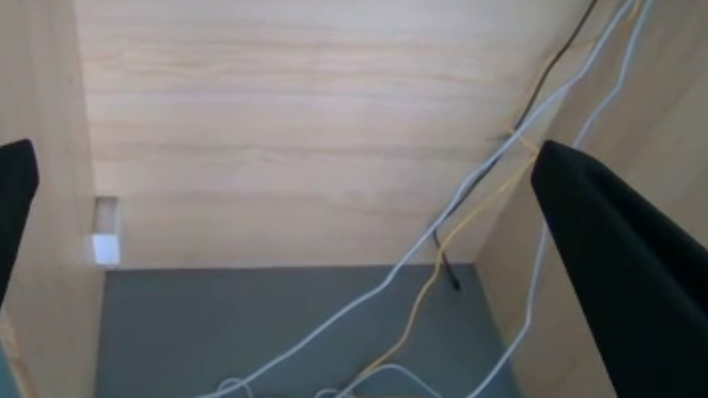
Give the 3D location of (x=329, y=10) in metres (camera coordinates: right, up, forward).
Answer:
(-0.033, 0.246, 0.890)

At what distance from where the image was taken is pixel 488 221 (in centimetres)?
128.2

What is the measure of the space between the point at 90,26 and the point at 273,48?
0.24 metres

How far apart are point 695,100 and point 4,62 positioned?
774mm

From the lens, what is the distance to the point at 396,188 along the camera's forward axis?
118.0 centimetres

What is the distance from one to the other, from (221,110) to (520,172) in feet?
1.74

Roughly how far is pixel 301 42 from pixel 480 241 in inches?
22.99

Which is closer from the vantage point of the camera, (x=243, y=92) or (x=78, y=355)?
(x=78, y=355)

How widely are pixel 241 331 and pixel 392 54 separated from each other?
544 mm

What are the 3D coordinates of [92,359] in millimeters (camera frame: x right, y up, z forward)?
(-405, -252, 1009)

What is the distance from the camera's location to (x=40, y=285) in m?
0.61

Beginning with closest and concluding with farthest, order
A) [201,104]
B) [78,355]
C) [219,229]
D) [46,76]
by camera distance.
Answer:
1. [46,76]
2. [78,355]
3. [201,104]
4. [219,229]

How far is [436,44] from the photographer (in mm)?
971

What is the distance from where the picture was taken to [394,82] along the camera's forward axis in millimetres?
1006

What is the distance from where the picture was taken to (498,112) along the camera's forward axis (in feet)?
3.59

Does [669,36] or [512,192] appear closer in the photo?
[669,36]

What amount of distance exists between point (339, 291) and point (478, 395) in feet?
0.96

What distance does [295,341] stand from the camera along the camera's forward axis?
46.74 inches

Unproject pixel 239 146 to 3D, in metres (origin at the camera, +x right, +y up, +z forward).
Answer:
(-0.175, 0.080, 1.028)

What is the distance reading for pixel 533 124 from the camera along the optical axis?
1115 mm

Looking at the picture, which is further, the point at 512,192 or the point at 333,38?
the point at 512,192

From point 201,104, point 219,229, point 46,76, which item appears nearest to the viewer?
point 46,76

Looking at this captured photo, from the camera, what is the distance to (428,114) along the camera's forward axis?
1067mm
